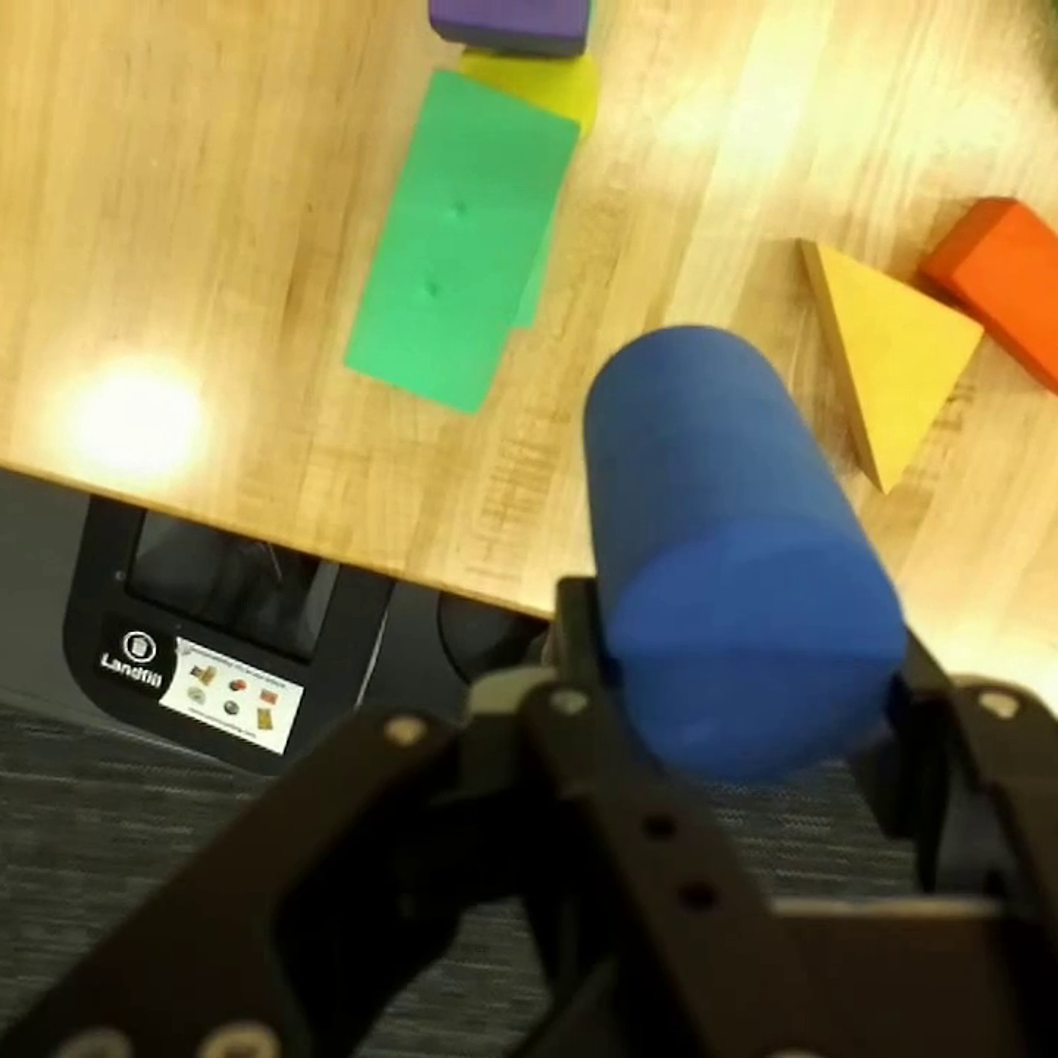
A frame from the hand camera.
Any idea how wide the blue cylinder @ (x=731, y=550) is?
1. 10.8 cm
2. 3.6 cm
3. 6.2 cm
2
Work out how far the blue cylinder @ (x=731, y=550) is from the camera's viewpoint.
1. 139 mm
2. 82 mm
1
